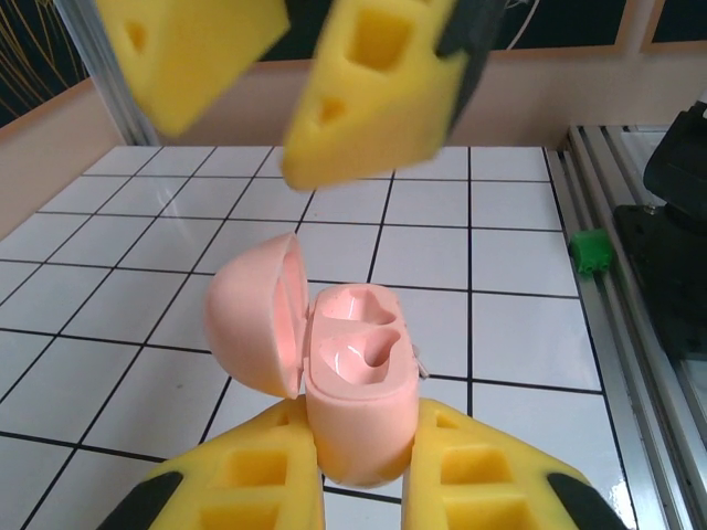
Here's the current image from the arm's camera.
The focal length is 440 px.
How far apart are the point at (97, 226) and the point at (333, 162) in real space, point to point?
The distance is about 587 mm.
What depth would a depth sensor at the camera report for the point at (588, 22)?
Roughly 556 mm.
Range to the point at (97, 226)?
Maybe 573 mm.
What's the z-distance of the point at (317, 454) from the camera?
Depth: 74 mm.
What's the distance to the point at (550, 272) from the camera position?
That's 429 mm.
